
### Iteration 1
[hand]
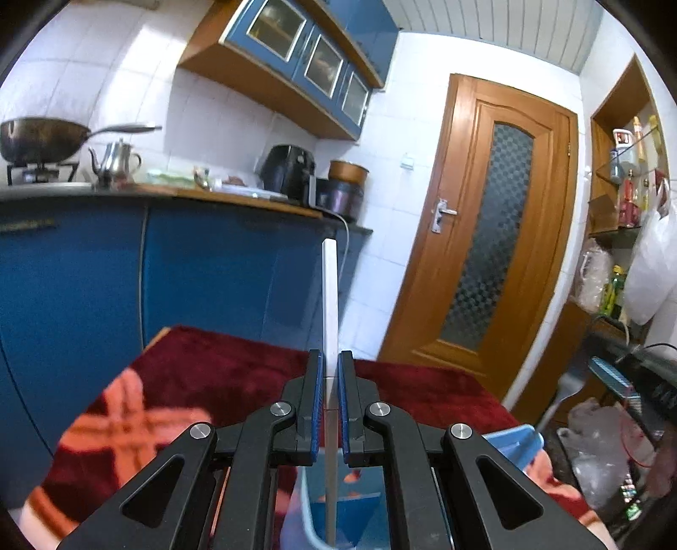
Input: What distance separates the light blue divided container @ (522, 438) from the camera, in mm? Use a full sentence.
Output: From the lens, the light blue divided container @ (522, 438) is about 148 mm away.
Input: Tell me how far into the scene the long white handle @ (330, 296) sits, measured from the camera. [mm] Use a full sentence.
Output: Relative to the camera, the long white handle @ (330, 296) sits at a depth of 131 mm.
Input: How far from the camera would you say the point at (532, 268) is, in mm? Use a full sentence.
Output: The distance between the lens and the point at (532, 268) is 1094 mm.
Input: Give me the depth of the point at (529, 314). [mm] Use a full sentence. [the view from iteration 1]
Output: The range from the camera to the point at (529, 314) is 1129 mm.

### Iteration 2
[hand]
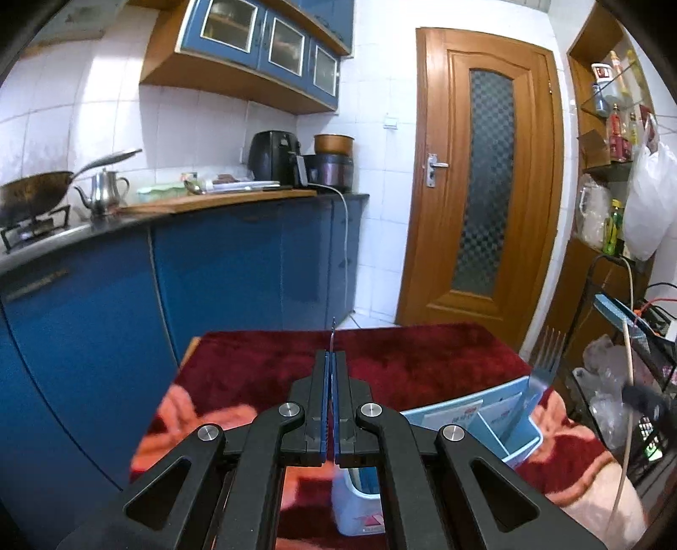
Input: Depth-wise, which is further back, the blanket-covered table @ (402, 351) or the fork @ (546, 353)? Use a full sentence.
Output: Between the blanket-covered table @ (402, 351) and the fork @ (546, 353), the object deeper in the scene is the fork.

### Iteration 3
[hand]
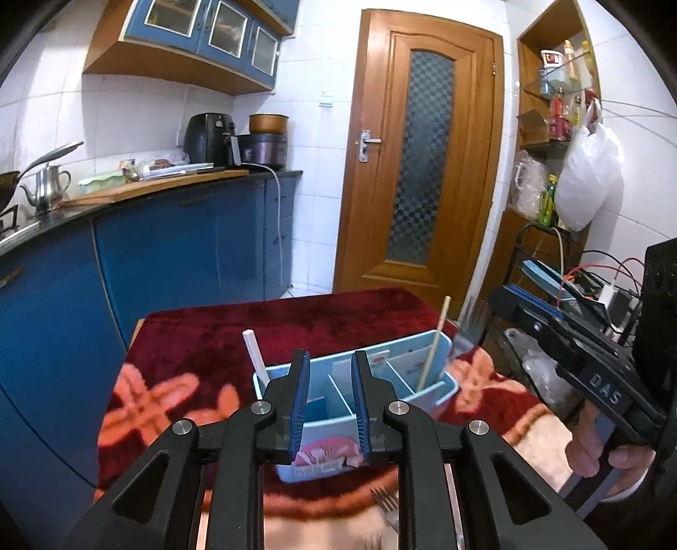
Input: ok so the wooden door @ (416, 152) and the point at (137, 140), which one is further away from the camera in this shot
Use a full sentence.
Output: Seen from the camera, of the wooden door @ (416, 152) and the point at (137, 140) the further one is the wooden door @ (416, 152).
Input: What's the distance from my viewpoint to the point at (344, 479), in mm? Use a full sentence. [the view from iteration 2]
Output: The point at (344, 479) has a depth from the camera of 121 mm.

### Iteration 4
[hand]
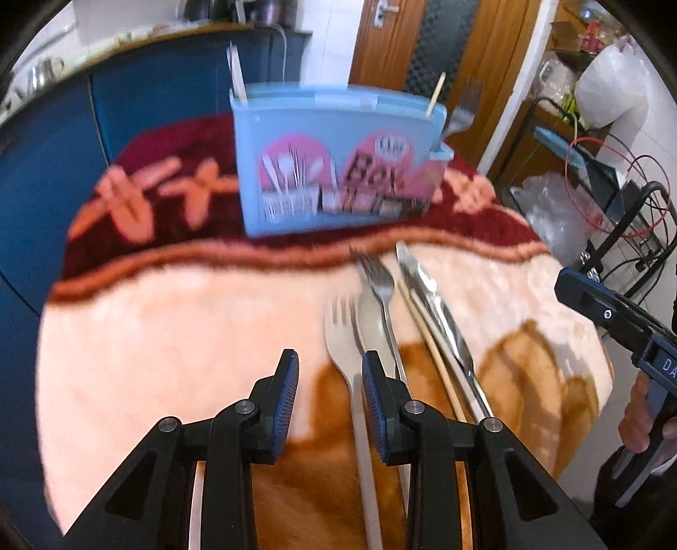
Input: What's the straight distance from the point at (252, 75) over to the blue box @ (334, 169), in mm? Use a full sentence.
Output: The segment joining the point at (252, 75) and the blue box @ (334, 169) has a length of 1056 mm.
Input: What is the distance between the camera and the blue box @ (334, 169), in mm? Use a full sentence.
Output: The blue box @ (334, 169) is at a depth of 172 mm.
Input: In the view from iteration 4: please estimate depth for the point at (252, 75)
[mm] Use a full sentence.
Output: The distance from the camera to the point at (252, 75) is 772 mm.

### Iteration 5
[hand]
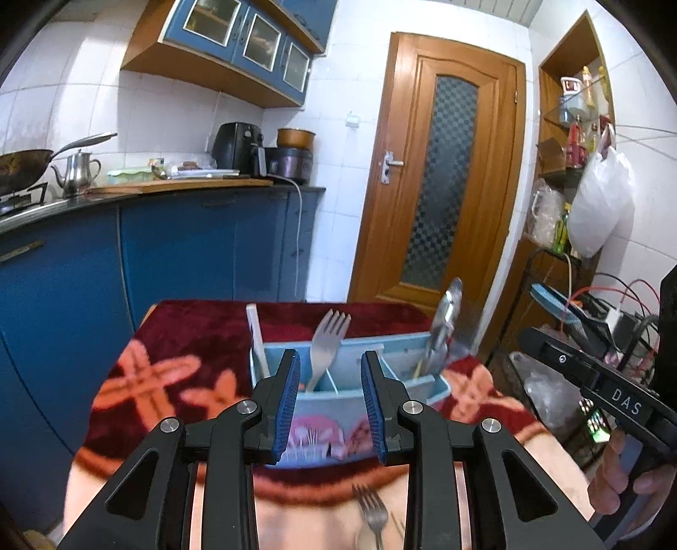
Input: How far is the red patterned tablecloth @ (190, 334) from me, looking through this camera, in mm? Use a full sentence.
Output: The image puts the red patterned tablecloth @ (190, 334) at a depth of 356 mm.
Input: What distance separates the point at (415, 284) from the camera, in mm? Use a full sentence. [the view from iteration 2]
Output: The distance from the camera to the point at (415, 284) is 1434 mm.
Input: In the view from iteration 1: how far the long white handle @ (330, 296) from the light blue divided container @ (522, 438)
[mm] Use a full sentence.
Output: Measured point to point, the long white handle @ (330, 296) and the light blue divided container @ (522, 438) are 201 mm apart.
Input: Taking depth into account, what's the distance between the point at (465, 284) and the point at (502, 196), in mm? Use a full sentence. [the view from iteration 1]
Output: Going straight from the point at (465, 284) to the point at (502, 196) covers 522 mm.
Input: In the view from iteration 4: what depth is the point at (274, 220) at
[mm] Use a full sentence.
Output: Relative to the camera, the point at (274, 220) sits at a depth of 199 mm.
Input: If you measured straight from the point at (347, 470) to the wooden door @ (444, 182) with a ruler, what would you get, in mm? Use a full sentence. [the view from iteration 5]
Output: The vector from the point at (347, 470) to the wooden door @ (444, 182) has a length of 1425 mm.
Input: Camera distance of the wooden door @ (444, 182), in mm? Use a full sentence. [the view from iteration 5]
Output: The wooden door @ (444, 182) is at a depth of 1257 mm.
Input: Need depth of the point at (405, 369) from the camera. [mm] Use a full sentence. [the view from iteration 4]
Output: The estimated depth of the point at (405, 369) from the camera is 155 mm.
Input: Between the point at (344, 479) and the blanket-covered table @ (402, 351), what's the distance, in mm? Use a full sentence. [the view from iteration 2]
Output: A straight line from the point at (344, 479) to the blanket-covered table @ (402, 351) would be 305 mm long.
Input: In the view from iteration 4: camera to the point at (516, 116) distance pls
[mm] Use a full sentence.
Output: The range from the camera to the point at (516, 116) is 867 mm.
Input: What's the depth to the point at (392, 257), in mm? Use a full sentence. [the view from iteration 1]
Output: The distance between the camera and the point at (392, 257) comes out to 1473 mm.
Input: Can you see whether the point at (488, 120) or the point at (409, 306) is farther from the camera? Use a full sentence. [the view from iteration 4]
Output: From the camera's viewpoint, the farther of the point at (488, 120) and the point at (409, 306) is the point at (488, 120).
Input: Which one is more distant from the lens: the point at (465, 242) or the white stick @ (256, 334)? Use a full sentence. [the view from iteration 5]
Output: Comparing the point at (465, 242) with the white stick @ (256, 334), the object at greater depth is the point at (465, 242).
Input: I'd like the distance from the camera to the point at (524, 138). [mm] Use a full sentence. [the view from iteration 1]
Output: The point at (524, 138) lies at roughly 970 mm from the camera.
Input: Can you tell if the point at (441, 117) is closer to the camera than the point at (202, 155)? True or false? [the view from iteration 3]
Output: false
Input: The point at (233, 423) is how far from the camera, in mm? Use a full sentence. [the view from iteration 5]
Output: The depth of the point at (233, 423) is 68 mm.
